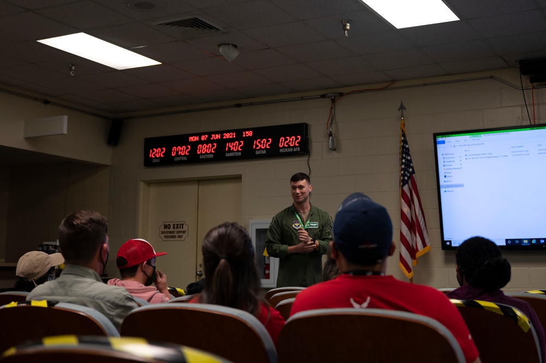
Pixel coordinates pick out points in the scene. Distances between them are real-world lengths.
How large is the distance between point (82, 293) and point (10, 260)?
23.6 feet

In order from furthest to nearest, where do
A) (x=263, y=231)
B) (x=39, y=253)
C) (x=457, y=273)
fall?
1. (x=263, y=231)
2. (x=39, y=253)
3. (x=457, y=273)

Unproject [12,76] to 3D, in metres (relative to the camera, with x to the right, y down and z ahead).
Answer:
(-2.75, -1.11, 5.98)

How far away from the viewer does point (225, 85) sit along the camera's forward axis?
20.7 ft

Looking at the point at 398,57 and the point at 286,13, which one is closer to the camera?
the point at 286,13

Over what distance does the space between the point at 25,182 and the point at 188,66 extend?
3998 mm

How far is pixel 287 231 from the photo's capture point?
4680 mm

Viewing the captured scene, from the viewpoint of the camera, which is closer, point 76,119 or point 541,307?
point 541,307

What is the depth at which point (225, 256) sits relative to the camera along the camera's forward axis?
5.51 ft

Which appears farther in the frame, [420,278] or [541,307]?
[420,278]

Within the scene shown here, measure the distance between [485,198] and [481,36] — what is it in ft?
5.00

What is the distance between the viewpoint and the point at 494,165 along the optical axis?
17.7ft

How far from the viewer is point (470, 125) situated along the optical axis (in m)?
5.68

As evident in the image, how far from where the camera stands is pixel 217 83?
623 cm

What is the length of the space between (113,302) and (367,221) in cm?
89

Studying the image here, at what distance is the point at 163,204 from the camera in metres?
7.39

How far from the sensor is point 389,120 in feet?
19.9

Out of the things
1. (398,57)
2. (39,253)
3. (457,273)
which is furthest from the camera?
(398,57)

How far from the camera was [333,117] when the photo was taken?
634 cm

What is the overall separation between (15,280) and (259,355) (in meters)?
6.54

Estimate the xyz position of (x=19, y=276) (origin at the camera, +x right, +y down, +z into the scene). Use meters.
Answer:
(-1.44, 0.54, 3.21)

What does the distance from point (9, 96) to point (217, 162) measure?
2461 millimetres

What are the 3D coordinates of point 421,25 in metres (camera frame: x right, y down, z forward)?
(1.22, -1.28, 4.64)
